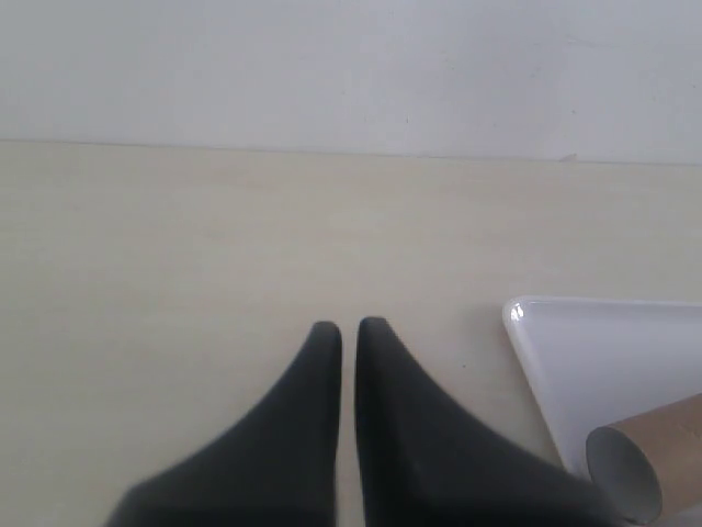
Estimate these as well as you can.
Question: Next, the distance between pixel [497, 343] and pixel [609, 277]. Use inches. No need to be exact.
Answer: about 6 inches

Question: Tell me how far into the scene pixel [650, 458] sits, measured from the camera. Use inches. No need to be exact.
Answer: about 10 inches

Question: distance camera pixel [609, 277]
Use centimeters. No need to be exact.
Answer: about 47 centimeters

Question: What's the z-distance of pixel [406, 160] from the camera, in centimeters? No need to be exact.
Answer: about 66 centimeters

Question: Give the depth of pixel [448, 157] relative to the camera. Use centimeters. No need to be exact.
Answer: about 68 centimeters

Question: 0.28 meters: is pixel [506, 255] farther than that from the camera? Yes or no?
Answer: yes

